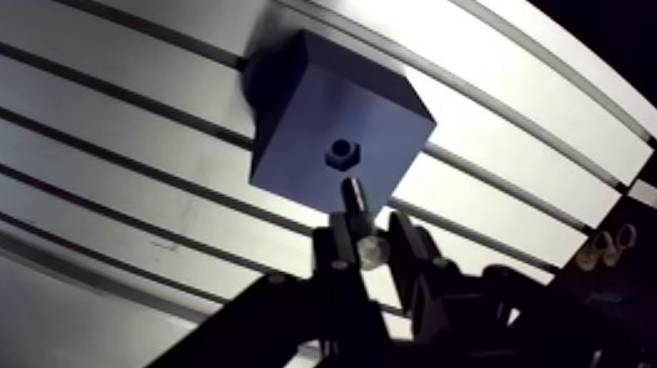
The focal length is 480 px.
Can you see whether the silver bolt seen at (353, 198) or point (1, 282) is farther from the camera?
point (1, 282)
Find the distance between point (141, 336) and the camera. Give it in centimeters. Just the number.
40.5
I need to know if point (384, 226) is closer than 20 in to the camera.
yes
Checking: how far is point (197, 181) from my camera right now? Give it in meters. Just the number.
0.330
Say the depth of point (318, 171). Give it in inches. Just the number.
9.9
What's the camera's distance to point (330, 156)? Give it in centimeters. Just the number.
25.4
